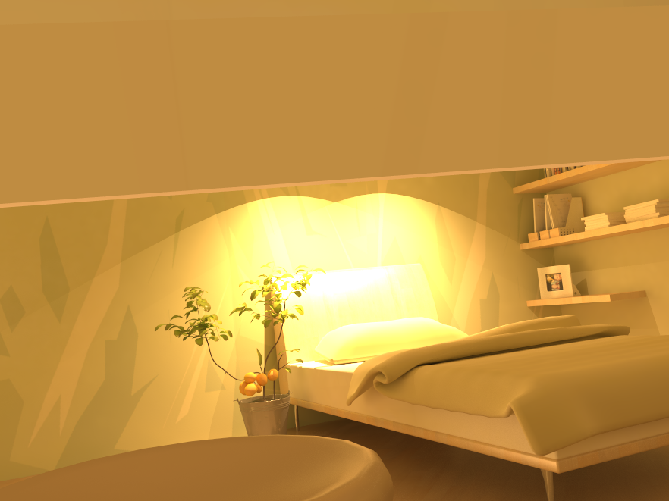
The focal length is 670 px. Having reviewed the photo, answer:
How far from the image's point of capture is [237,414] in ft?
12.4

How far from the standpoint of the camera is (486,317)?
4534 millimetres

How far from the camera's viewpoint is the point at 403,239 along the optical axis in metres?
4.35

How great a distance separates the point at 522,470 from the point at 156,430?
6.54 feet

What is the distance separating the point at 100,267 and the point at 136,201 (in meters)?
0.41

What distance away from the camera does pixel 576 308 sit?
4665mm

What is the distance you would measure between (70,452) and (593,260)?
11.2 feet

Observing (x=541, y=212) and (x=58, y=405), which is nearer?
(x=58, y=405)

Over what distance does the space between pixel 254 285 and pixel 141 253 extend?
0.66 meters

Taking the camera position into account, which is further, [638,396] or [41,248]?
[41,248]

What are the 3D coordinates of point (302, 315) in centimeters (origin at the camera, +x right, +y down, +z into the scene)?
(-18, 37, 383)

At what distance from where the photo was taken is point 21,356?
11.1 feet

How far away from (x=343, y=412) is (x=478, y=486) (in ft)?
2.73

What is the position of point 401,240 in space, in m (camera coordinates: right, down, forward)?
(0.43, -0.06, 4.34)

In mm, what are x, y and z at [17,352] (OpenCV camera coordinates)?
(-1582, 508, 3371)

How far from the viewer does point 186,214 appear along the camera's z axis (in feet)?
12.5

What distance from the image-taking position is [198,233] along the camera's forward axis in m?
3.81

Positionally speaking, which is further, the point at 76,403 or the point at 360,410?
the point at 76,403

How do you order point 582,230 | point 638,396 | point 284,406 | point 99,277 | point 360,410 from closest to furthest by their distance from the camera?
point 638,396 < point 360,410 < point 284,406 < point 99,277 < point 582,230

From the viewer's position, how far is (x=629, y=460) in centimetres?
246

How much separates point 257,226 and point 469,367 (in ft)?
6.69

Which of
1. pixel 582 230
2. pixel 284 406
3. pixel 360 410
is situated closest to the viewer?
pixel 360 410

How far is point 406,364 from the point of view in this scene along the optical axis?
95.2 inches
